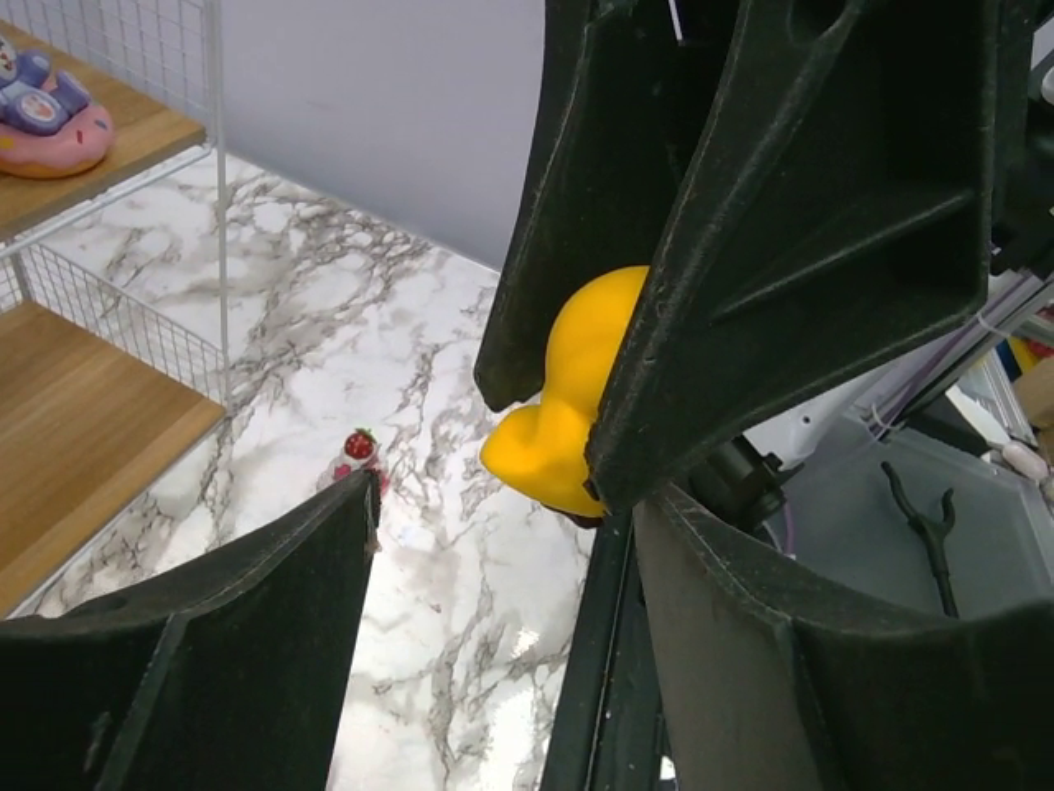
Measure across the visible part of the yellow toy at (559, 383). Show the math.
Physical size ≈ 4.3 cm
Edges: (539, 501), (576, 292)
Apparent size = √((576 − 539)² + (501 − 292)²) = 212 px
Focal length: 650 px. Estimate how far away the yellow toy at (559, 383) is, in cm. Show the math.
Distance = focal length × physical size ÷ apparent size = 650 × 4.3 ÷ 212 = 13.2 cm
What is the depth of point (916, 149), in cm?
10.8
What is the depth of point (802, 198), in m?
0.108
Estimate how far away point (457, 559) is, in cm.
51.8
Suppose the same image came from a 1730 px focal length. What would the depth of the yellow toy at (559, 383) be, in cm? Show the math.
Distance = focal length × physical size ÷ apparent size = 1730 × 4.3 ÷ 212 = 35.1 cm
